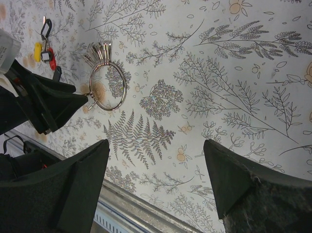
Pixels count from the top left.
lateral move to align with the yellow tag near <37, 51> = Left: 28.1 cm.
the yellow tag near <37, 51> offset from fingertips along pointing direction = 32.0 cm.
